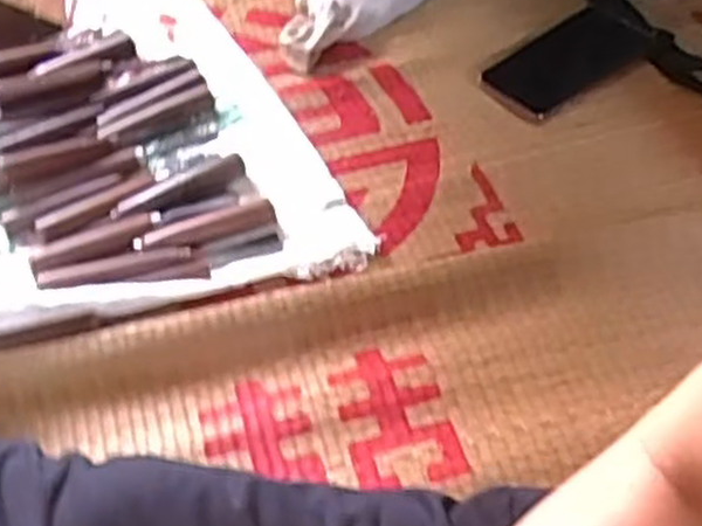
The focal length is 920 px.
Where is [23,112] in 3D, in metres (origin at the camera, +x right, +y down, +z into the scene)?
(-0.286, -0.132, 0.769)

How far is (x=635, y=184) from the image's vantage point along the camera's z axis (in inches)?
30.50

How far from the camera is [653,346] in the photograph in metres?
0.680

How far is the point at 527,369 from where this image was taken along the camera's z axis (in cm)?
66.4

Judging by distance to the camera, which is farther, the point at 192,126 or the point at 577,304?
the point at 192,126

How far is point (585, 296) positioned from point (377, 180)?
0.618 feet

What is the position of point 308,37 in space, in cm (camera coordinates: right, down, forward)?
(-4.1, -21.0, 84.4)

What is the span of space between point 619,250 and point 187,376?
0.339 meters

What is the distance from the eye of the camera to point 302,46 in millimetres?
843

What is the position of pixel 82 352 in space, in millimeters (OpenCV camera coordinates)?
(-189, 63, 631)

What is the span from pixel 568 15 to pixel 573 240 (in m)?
0.280

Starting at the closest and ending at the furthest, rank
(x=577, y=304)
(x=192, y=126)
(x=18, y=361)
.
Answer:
(x=18, y=361) → (x=577, y=304) → (x=192, y=126)

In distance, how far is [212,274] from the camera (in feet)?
2.289

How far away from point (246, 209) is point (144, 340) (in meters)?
0.148

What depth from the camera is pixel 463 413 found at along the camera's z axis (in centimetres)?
64.3

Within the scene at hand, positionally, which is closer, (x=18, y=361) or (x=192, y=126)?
(x=18, y=361)

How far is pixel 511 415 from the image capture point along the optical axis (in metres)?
0.642

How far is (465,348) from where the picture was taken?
2.197ft

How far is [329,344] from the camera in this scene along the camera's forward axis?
2.208ft

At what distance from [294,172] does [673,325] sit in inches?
12.13

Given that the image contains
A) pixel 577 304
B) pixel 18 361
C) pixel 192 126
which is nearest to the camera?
pixel 18 361

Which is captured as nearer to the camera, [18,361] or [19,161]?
[18,361]

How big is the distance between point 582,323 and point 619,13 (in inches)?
13.99
